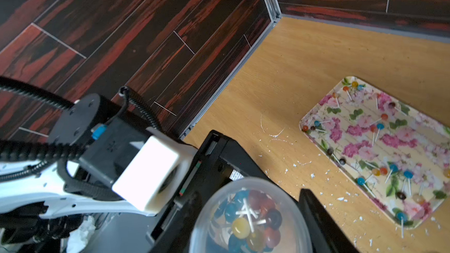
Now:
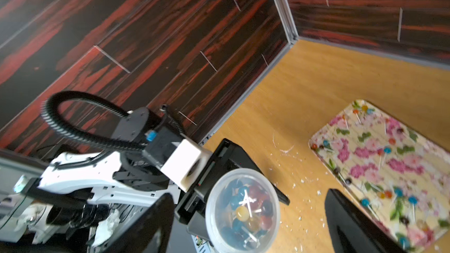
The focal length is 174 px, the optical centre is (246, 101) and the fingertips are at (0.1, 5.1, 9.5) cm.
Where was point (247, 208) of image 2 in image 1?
[247, 220]
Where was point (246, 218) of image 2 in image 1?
[246, 234]
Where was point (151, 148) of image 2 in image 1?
[95, 154]
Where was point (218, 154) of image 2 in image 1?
[204, 151]
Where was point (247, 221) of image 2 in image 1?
[247, 238]
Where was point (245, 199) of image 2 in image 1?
[244, 208]
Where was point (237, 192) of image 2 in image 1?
[233, 198]
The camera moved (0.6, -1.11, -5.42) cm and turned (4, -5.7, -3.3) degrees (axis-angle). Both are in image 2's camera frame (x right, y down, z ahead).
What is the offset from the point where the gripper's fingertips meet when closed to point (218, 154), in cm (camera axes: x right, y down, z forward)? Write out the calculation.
Same point in image 1: (204, 151)
Lens distortion: small
Without the rotation = (204, 151) rotated by (-4, 5.7, 3.3) degrees = (218, 161)
Disparity in y = 161 - 154 = 7 px, too small to triangulate
Depth by eye ≈ 23.2 cm
Right of the camera ≈ -3.8 cm
Down from the camera ≈ 6.6 cm
From the fingertips = (right, down, depth) - fingertips = (-3.8, 6.6, 23.2) - (0.1, 5.1, 9.5) = (-3.9, 1.5, 13.7) cm
If I closed now, would that point be between the fingertips? no
